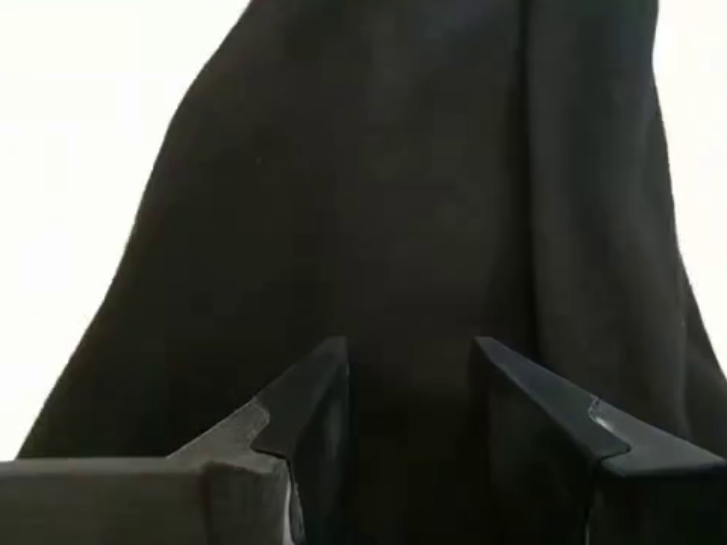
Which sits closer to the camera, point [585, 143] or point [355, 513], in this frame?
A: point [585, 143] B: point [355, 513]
B: point [355, 513]

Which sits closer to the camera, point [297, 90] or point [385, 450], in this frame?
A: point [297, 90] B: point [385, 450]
B: point [385, 450]

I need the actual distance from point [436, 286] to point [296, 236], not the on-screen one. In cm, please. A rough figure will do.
4 cm.

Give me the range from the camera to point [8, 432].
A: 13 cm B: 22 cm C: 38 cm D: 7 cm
A: 13 cm

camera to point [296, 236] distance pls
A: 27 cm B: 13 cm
B: 13 cm

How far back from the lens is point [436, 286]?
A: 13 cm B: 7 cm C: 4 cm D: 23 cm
A: 13 cm

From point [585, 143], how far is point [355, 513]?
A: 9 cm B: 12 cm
B: 12 cm

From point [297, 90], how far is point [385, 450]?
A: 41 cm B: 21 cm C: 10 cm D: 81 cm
C: 10 cm

